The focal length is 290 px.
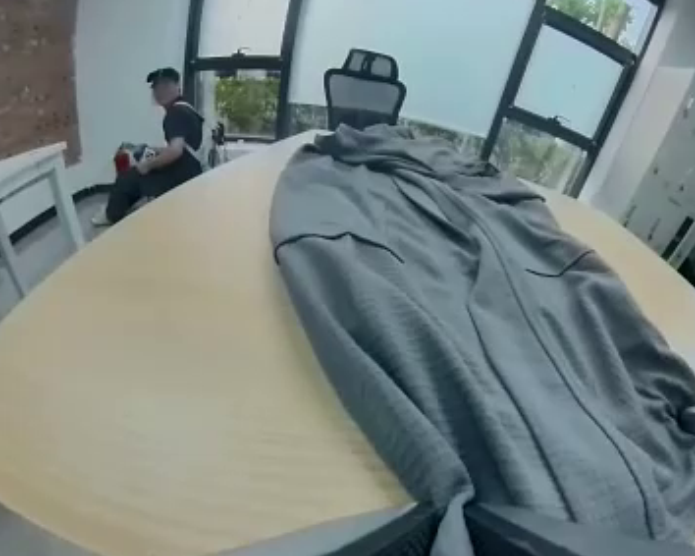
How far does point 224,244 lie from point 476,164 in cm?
52.8

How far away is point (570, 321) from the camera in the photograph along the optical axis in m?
0.18

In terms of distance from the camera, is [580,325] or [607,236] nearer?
[580,325]

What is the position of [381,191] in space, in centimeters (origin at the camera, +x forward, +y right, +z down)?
(34.6, 3.6, -9.9)

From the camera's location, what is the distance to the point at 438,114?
7.308ft

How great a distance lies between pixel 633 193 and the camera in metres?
1.43

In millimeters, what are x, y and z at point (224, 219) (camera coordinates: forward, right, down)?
(308, -121, -60)

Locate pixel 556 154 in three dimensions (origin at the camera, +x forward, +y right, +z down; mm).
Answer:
(2105, 1646, -1160)

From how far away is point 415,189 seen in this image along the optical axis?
0.38 metres

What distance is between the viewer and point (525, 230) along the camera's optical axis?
30.7 cm

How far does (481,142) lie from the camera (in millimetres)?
2230

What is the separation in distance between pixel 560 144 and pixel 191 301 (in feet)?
9.30

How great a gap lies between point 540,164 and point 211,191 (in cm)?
266.2

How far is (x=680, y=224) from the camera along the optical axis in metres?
1.36

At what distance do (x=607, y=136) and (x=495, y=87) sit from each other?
3.289 ft

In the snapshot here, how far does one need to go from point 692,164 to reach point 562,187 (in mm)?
1110

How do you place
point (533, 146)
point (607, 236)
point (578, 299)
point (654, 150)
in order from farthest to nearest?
point (533, 146)
point (654, 150)
point (607, 236)
point (578, 299)

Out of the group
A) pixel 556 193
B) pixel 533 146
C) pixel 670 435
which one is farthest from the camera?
pixel 533 146

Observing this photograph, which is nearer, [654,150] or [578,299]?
[578,299]

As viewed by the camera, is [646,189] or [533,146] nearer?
[646,189]

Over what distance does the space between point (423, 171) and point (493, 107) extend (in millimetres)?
2182

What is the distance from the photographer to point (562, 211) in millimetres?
591

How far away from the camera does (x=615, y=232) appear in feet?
1.85
